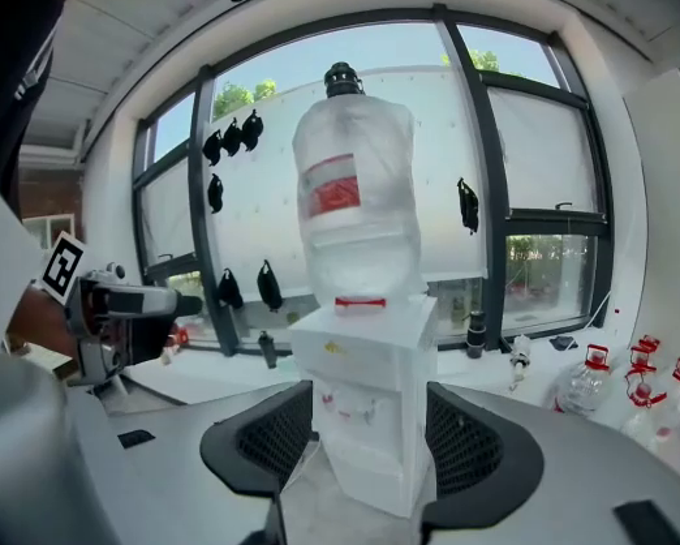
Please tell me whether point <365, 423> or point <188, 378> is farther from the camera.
point <188, 378>
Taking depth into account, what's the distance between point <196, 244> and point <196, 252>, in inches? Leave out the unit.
2.0
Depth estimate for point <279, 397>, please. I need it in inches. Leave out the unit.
3.0
